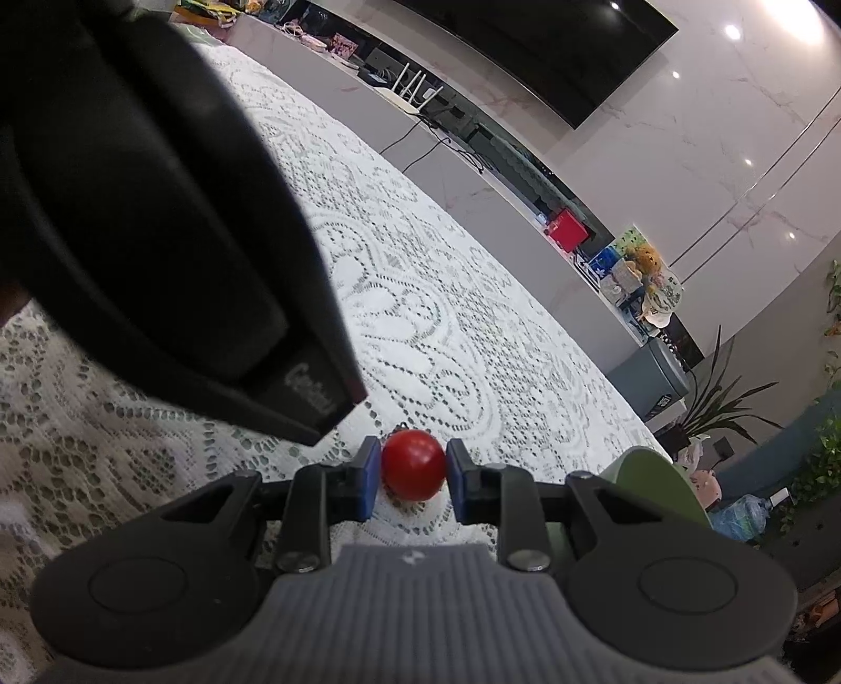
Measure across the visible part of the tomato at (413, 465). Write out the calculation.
Real size: about 2.8 cm
Endpoints: (413, 429), (413, 501)
Size in pixels = 501 - 429 = 72 px
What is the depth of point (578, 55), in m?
1.100
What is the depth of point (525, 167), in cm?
152.6
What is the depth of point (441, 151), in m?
1.335
